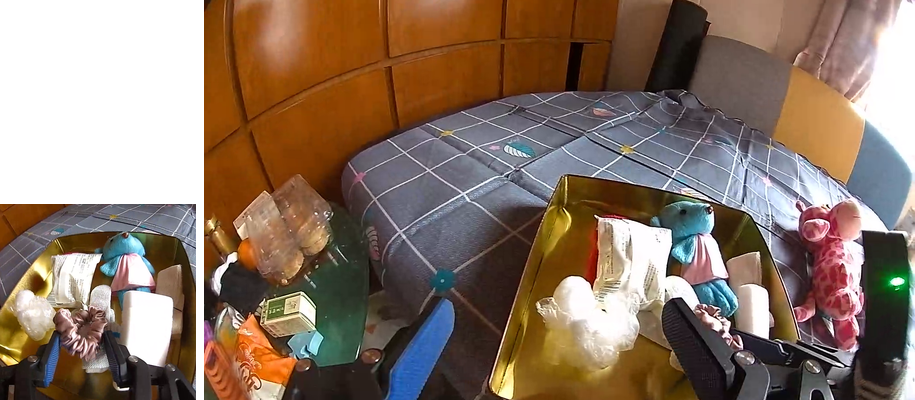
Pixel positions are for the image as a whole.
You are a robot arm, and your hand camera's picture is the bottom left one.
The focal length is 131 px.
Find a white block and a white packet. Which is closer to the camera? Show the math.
White block: pixel (147, 322), depth ≈ 11.2 cm
White packet: pixel (75, 278), depth ≈ 18.3 cm
Depths: 11.2 < 18.3
Closer: white block
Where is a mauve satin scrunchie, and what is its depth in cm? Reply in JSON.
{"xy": [83, 331], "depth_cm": 12.7}
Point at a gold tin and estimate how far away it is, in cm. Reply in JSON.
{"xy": [189, 278], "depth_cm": 12.8}
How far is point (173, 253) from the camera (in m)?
0.193
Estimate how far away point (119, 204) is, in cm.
43.6
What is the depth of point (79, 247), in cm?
29.2
